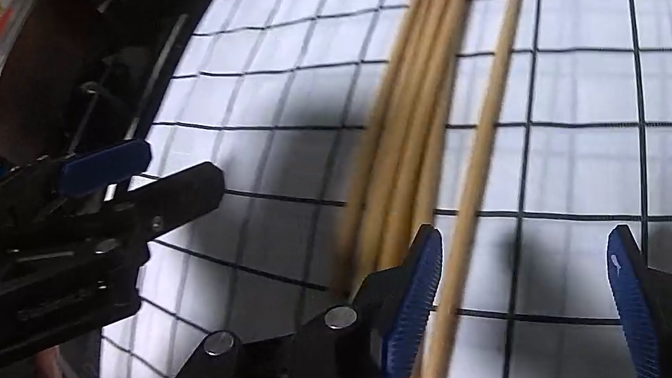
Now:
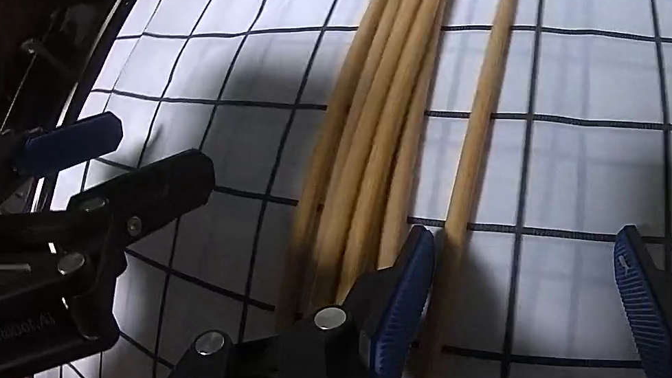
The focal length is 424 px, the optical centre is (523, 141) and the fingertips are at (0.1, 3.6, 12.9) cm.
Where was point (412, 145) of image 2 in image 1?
[435, 152]
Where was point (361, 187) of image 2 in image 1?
[394, 189]
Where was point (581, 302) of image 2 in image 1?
[573, 270]
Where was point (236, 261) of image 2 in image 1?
[294, 254]
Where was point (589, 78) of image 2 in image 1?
[577, 88]
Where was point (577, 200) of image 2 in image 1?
[568, 189]
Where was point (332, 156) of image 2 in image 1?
[371, 165]
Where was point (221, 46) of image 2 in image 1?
[272, 81]
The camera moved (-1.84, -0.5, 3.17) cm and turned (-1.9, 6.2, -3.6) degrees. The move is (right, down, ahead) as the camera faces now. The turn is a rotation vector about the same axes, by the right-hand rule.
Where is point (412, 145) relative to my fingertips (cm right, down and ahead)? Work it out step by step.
Match in image 1: (435, 152)
Lens distortion: small
With the camera's turn undone = (435, 152) rotated by (1.9, -6.2, 3.6) degrees = (386, 131)
Parallax in x = 386 − 412 = -26 px
Pixels from centre = 386 − 523 = -137 px
Depth = (focal length × move right − pixels from centre × move ahead) ÷ parallax = (424 × (-1.84) − (-137) × 3.17) ÷ (-26) = (-780.16 − (-434.29)) ÷ (-26) = -345.87 ÷ (-26) = 13.3 cm
Right of the camera = (x − centre x) × depth ÷ focal length = (412 − 523) × 13.3 ÷ 424 = -3.5 cm
Down from the camera = (y − centre y) × depth ÷ focal length = (145 − 141) × 13.3 ÷ 424 = 0.1 cm
Offset = (right, down, depth) − fingertips = (-3.5, 0.1, 13.3) − (0.1, 3.6, 12.9) = (-3.6, -3.5, 0.4) cm
Is that point where the fingertips would close? no
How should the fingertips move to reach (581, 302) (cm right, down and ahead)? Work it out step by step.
Match in image 1: (573, 270)
Lens distortion: small
With the camera's turn undone = (573, 270) rotated by (1.9, -6.2, 3.6) degrees = (519, 255)
Parallax in x = 519 − 581 = -62 px
Pixels from centre = 519 − 523 = -4 px
Depth = (focal length × move right − pixels from centre × move ahead) ÷ parallax = (424 × (-1.84) − (-4) × 3.17) ÷ (-62) = (-780.16 − (-12.68)) ÷ (-62) = -767.48 ÷ (-62) = 12.4 cm
Right of the camera ≈ 1.8 cm
Down from the camera ≈ 5.0 cm
Offset = (right, down, depth) − fingertips = (1.8, 5.0, 12.4) − (0.1, 3.6, 12.9) = (1.7, 1.4, -0.5) cm
Is that point where the fingertips would close? maybe
